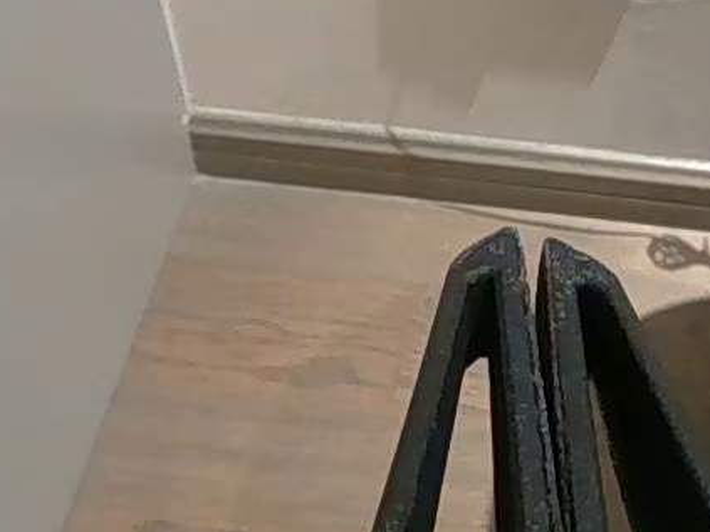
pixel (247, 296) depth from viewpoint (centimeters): 88
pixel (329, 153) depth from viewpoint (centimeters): 92
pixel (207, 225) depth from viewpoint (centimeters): 92
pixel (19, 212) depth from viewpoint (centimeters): 66
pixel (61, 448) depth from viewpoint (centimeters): 74
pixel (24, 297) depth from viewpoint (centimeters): 67
